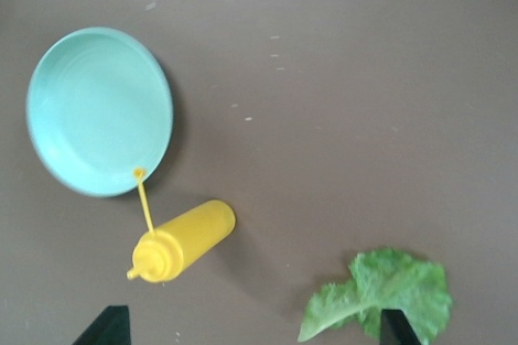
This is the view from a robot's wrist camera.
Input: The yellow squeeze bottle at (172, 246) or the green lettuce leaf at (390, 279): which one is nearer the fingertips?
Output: the yellow squeeze bottle
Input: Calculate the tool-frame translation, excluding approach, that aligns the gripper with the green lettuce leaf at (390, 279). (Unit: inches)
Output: Aligning the claw with the green lettuce leaf at (390, 279) in the gripper's frame takes 5.0 inches right and 4.0 inches down.
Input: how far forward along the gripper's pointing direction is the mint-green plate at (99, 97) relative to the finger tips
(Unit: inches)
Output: Approx. 14.9 inches.
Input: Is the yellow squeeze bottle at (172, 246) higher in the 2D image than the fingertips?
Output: Yes.
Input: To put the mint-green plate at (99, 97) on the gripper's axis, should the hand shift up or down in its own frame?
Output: For pointing at the mint-green plate at (99, 97), the required vertical shift in the gripper frame is up.
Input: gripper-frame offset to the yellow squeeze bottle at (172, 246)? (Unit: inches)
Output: Shift 3.5 inches left, 1.5 inches down and 8.3 inches forward.
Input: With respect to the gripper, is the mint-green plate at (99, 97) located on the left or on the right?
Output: I'd say left.
